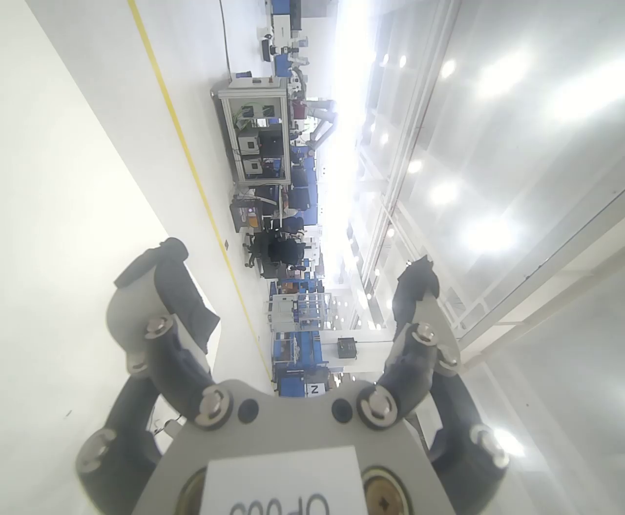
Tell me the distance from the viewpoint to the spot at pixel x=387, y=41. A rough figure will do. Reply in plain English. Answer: In camera coordinates, the spot at pixel x=387, y=41 has a depth of 200 inches.
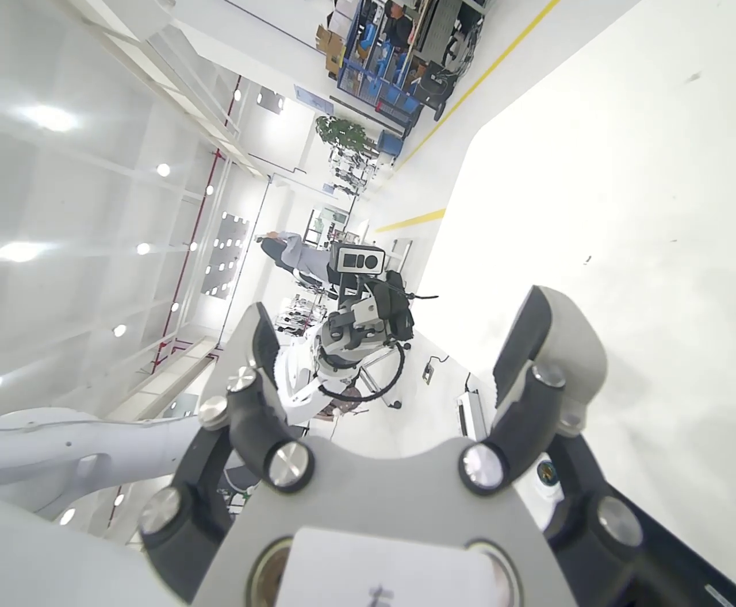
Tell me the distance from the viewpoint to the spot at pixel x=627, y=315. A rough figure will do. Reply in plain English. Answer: In camera coordinates, the spot at pixel x=627, y=315 has a depth of 10 inches.
